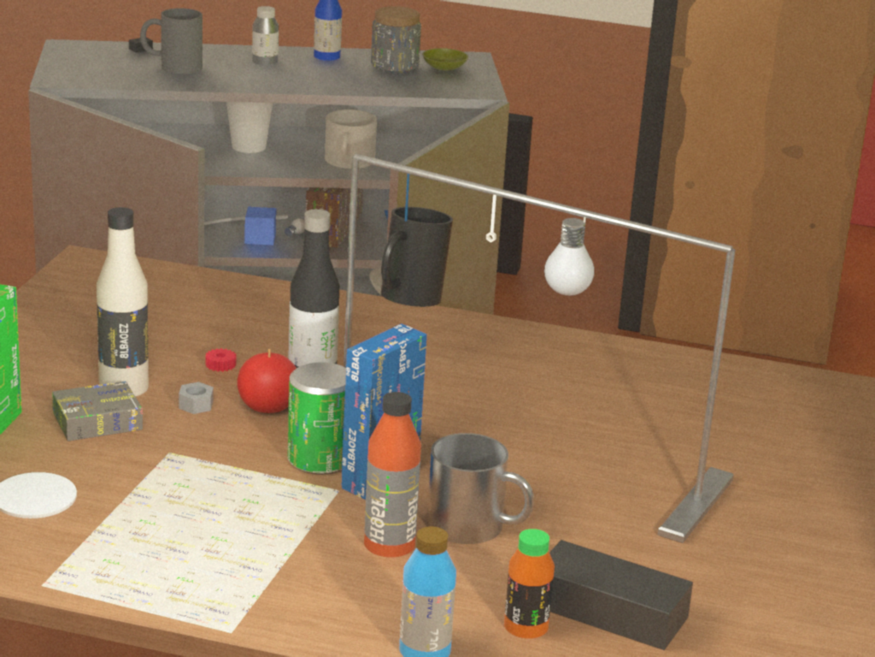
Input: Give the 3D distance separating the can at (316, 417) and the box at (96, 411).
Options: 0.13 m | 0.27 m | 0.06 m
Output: 0.27 m
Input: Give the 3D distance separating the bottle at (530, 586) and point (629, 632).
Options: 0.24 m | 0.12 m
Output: 0.12 m
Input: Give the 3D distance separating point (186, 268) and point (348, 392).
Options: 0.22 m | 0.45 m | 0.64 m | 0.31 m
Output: 0.64 m
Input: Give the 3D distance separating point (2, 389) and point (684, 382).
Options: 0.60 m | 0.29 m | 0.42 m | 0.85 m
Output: 0.85 m
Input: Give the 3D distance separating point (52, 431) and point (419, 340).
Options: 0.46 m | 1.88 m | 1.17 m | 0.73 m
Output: 0.46 m
